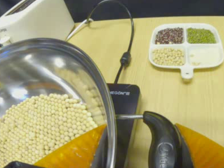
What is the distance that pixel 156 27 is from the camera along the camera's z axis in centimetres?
43.4

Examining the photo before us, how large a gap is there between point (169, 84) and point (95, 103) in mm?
183

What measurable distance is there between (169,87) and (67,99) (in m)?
0.191

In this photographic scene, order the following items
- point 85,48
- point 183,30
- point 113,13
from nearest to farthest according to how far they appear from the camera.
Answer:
point 183,30 → point 85,48 → point 113,13

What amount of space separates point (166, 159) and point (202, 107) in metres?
0.216

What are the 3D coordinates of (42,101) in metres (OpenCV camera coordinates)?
(-0.100, 0.031, 0.251)

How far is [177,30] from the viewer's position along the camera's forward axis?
1.356 ft

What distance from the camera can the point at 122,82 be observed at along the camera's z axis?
0.373 m

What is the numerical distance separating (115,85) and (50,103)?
116 millimetres

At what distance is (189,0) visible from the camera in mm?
517

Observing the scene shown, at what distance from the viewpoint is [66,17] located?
20.23 inches

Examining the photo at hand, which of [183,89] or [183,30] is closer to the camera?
[183,89]

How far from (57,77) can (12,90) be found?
0.093 m

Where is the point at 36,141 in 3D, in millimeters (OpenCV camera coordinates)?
(-97, 84, 208)

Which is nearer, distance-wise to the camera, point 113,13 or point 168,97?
point 168,97

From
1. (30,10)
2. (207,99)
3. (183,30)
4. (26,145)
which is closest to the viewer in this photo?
(26,145)

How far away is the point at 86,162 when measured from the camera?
0.099 meters

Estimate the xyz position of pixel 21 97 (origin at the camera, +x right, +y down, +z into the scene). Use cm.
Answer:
(-14.5, 2.9, 26.6)

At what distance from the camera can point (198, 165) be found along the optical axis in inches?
3.34

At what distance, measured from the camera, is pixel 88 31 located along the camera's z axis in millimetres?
531

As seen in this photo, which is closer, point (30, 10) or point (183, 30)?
point (30, 10)

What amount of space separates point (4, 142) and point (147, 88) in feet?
0.893

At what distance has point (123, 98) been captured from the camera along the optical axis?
287 mm
